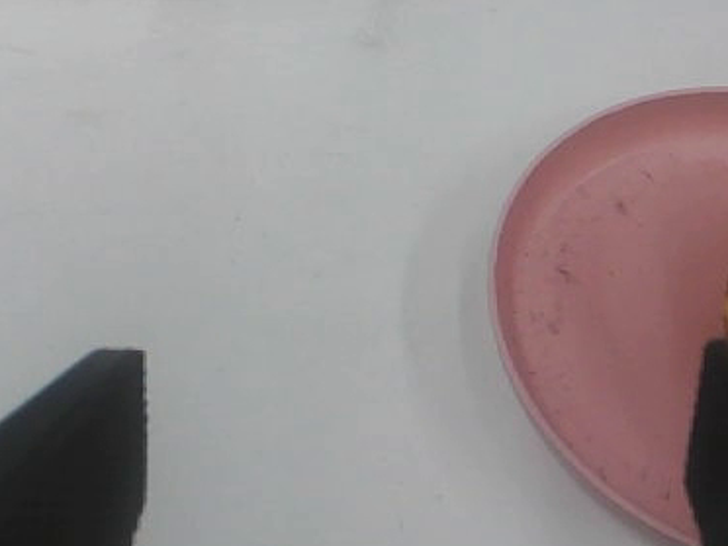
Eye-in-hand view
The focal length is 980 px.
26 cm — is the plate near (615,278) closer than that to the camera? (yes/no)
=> No
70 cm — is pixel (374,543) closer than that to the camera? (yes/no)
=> Yes
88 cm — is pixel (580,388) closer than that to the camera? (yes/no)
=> Yes
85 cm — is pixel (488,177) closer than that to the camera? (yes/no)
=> Yes
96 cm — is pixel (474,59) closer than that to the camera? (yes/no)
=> Yes
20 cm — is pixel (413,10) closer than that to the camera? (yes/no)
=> No
